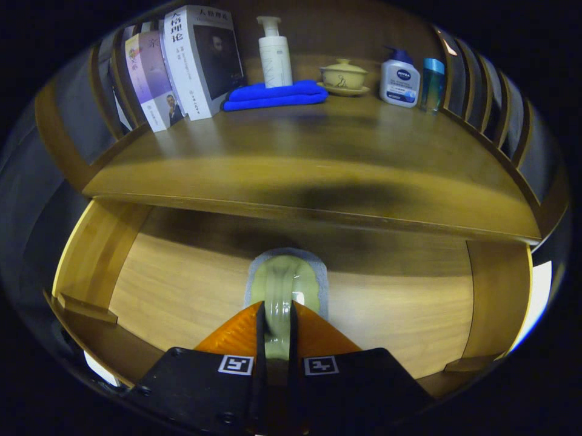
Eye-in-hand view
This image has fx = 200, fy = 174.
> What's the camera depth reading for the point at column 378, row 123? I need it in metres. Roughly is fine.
Roughly 0.17 metres.
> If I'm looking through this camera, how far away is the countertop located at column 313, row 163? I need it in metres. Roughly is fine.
Roughly 0.13 metres.
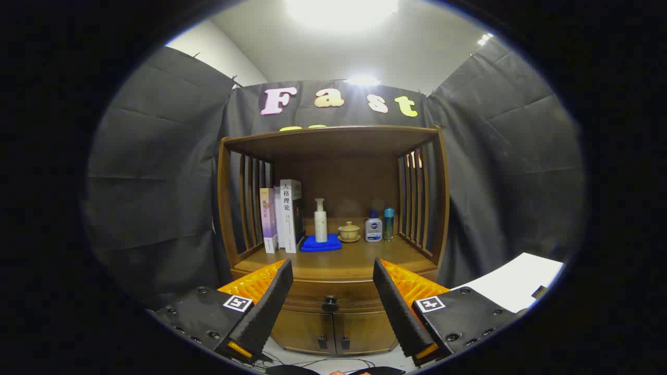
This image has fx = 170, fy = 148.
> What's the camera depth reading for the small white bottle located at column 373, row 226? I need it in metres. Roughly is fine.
Roughly 0.59 metres.
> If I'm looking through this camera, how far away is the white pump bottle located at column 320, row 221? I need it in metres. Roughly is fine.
Roughly 0.58 metres.
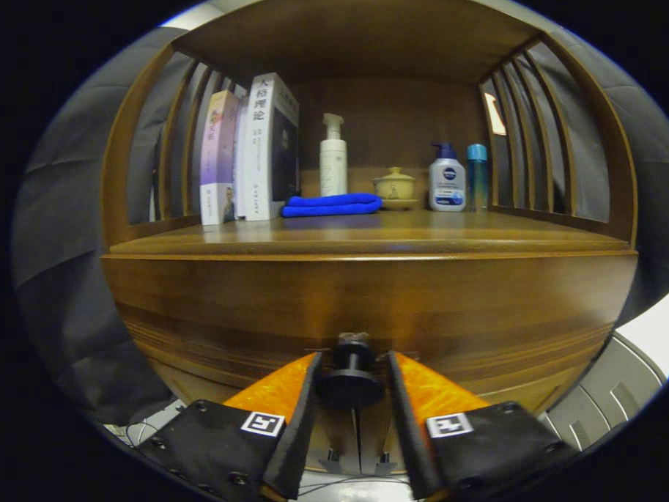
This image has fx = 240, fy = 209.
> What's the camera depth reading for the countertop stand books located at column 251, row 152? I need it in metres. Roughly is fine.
Roughly 0.28 metres.
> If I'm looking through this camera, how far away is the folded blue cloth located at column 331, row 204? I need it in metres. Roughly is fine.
Roughly 0.31 metres.
